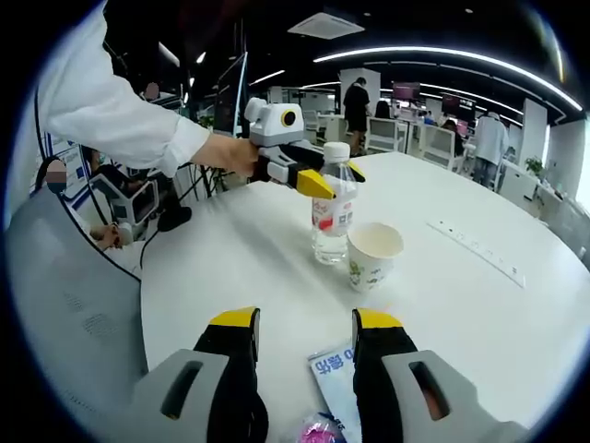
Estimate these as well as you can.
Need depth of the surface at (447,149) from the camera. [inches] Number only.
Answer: 70.4
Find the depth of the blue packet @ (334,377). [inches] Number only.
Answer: 5.8
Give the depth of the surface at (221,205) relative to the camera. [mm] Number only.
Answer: 478
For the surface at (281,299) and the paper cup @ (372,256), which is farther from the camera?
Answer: surface at (281,299)
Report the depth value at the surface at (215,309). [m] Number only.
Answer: 0.229
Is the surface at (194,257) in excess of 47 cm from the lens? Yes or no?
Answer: no
